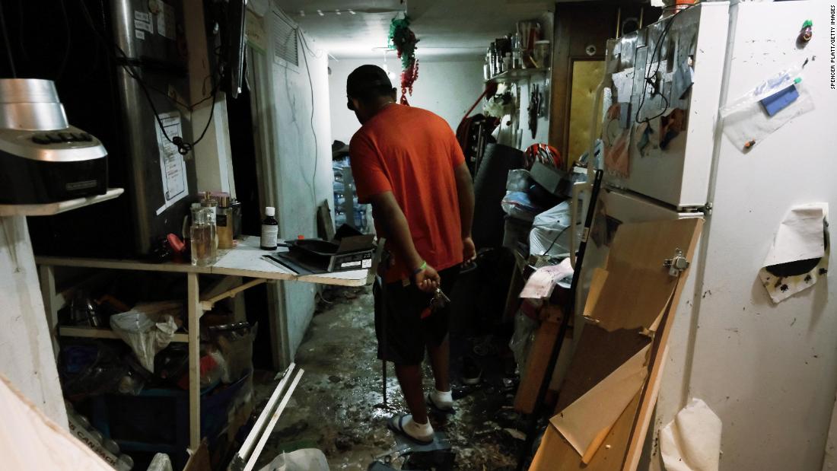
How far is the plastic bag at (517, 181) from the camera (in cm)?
330.5
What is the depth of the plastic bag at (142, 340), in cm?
169.3
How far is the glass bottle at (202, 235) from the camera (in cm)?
173.6
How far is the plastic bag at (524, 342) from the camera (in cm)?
243.0
